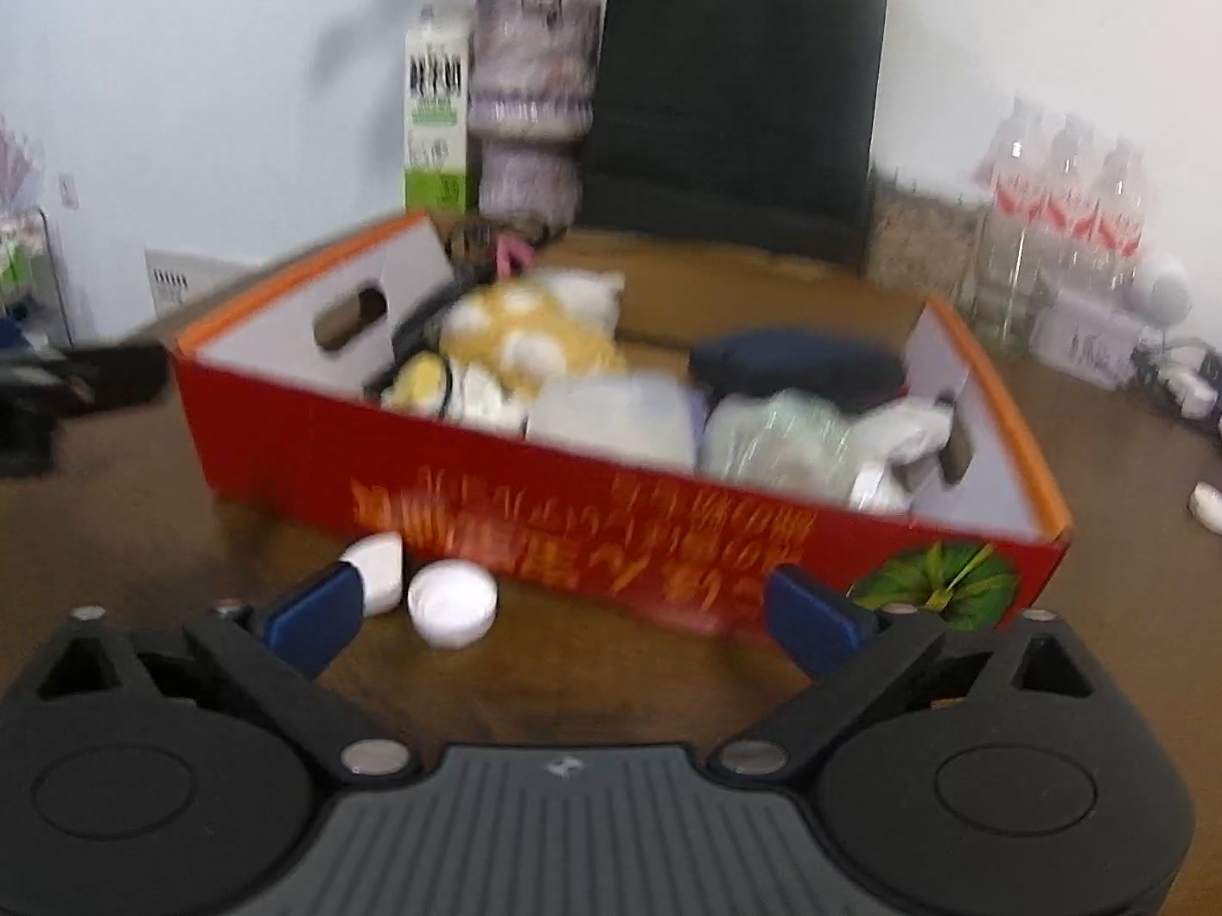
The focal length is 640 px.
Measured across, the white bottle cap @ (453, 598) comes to 30 millimeters.
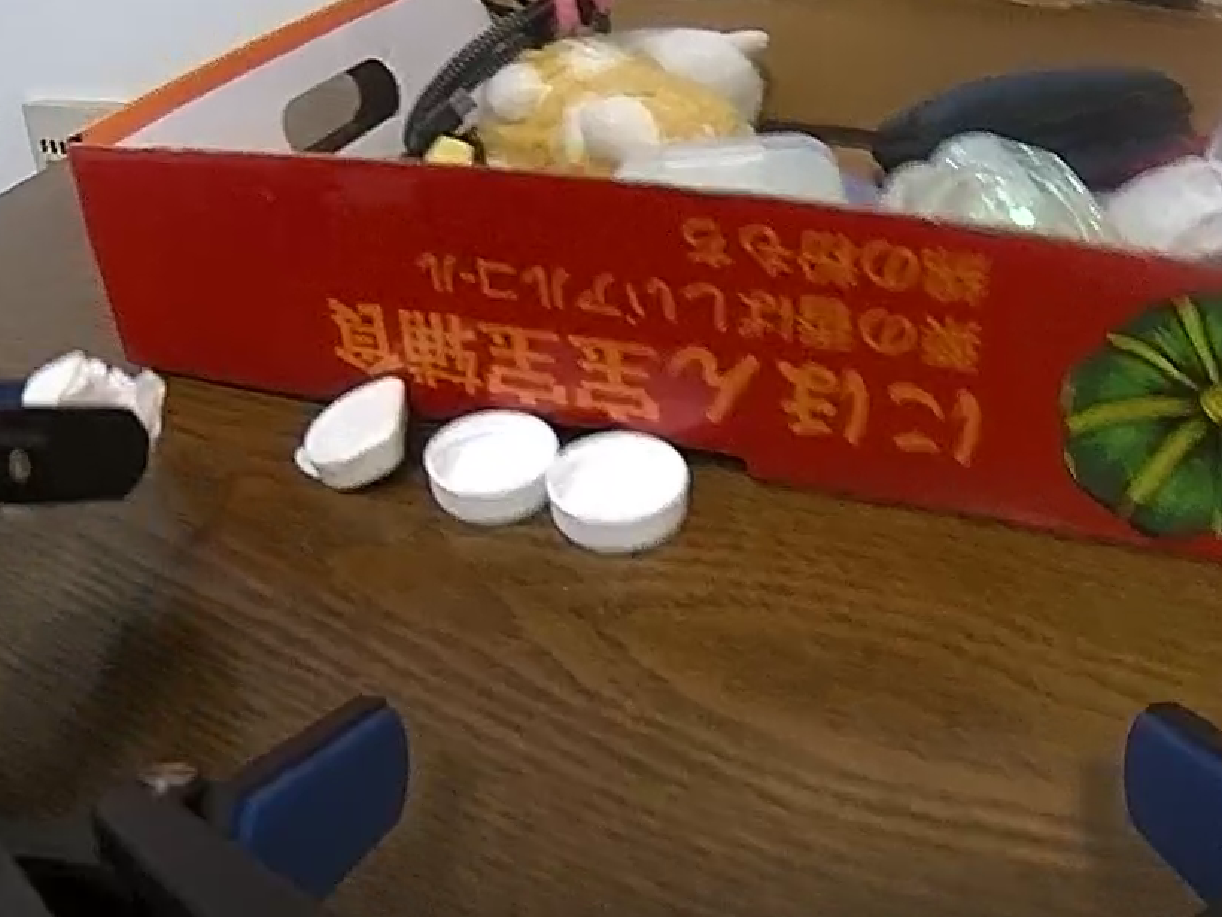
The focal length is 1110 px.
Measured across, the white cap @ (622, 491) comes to 30 millimeters.
